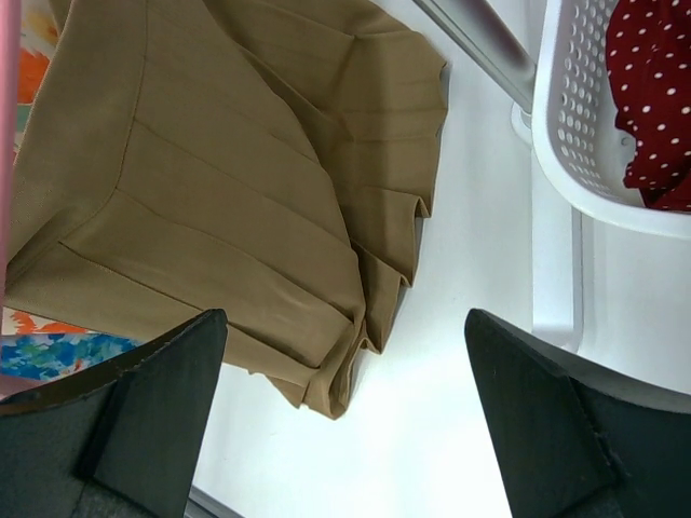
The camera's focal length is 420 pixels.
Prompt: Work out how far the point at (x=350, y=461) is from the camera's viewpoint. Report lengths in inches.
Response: About 16.9 in.

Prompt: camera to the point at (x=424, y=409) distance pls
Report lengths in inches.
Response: About 15.1 in.

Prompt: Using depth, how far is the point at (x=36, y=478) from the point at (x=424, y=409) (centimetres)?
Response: About 35.6 cm.

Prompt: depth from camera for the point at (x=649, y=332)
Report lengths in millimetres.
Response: About 282 mm.

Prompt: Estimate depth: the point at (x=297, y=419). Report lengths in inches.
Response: About 19.0 in.

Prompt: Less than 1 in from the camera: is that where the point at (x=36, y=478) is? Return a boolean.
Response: False

